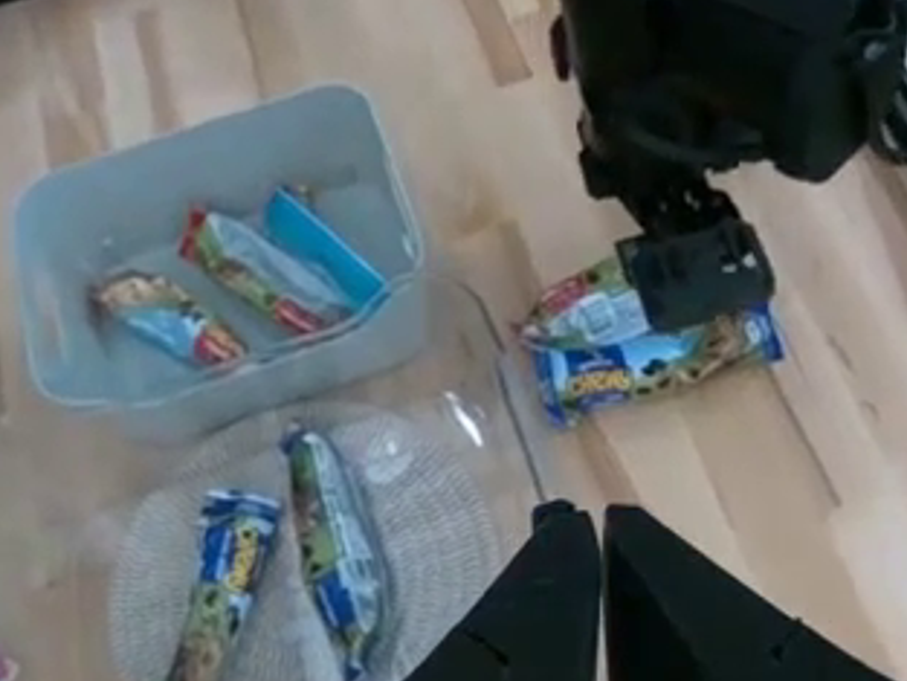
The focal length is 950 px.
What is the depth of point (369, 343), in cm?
48.2
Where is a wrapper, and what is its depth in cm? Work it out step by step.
Pixel: (604, 375)
Edges: (540, 390), (781, 343)
Span in pixels = sqrt((781 - 540)^2 + (390 - 343)^2) = 246 px
Physical span: about 13.1 cm
Distance = focal length * physical span / span in pixels = 950 * 13.1 / 246 = 50.6 cm
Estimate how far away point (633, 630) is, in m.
0.088
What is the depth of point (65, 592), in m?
0.479
